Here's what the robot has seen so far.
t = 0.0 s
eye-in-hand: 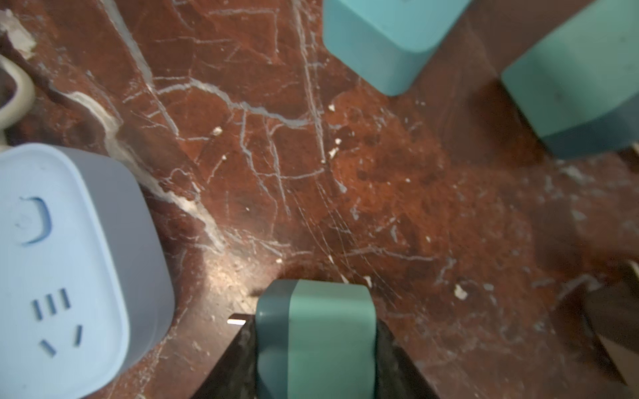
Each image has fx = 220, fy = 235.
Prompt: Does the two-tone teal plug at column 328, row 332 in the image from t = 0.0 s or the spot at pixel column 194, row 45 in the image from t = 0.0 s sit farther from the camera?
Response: the spot at pixel column 194, row 45 in the image from t = 0.0 s

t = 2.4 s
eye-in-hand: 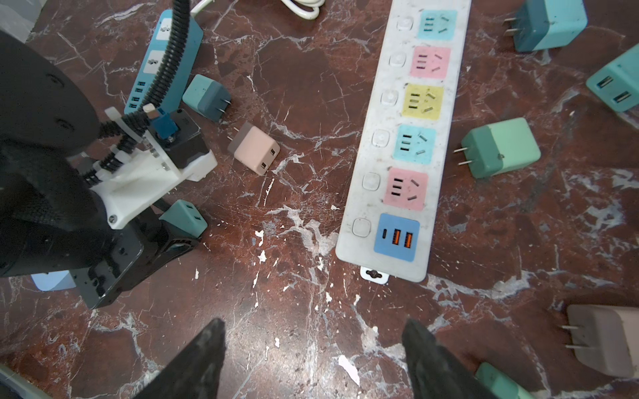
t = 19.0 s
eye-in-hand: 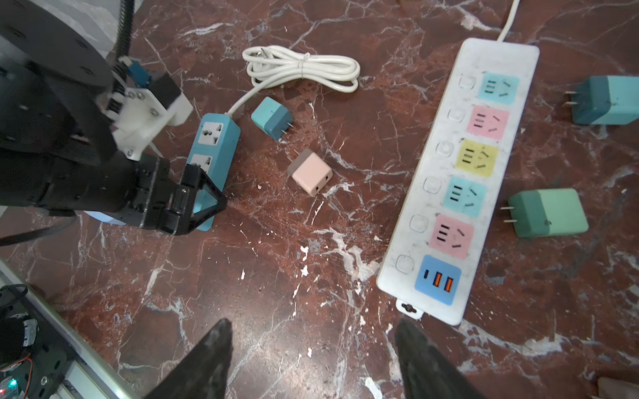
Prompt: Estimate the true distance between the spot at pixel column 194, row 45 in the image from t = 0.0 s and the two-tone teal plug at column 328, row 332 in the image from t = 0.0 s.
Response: 14.1 centimeters

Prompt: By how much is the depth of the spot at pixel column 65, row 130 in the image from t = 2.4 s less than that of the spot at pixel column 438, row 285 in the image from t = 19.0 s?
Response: 11.3 centimeters

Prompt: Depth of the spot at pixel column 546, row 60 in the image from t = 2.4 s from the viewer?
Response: 23.3 centimeters

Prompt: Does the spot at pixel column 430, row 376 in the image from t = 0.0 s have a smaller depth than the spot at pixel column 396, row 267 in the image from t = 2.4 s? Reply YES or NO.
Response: YES

